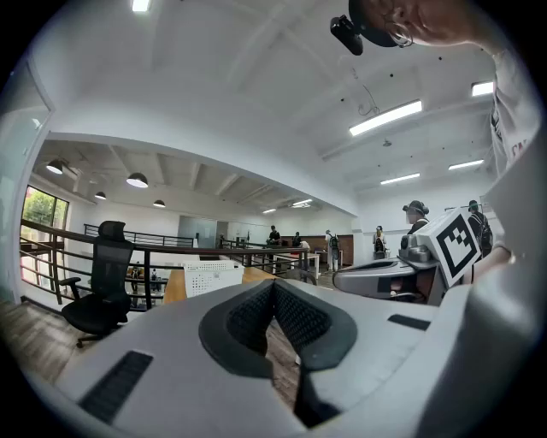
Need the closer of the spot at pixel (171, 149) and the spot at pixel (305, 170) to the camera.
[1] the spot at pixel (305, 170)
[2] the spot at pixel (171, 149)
[2] the spot at pixel (171, 149)
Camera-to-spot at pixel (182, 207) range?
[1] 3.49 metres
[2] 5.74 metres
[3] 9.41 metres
[2] 5.74 metres
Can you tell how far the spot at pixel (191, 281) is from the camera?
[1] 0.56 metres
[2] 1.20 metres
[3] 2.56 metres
[1] 0.56 metres
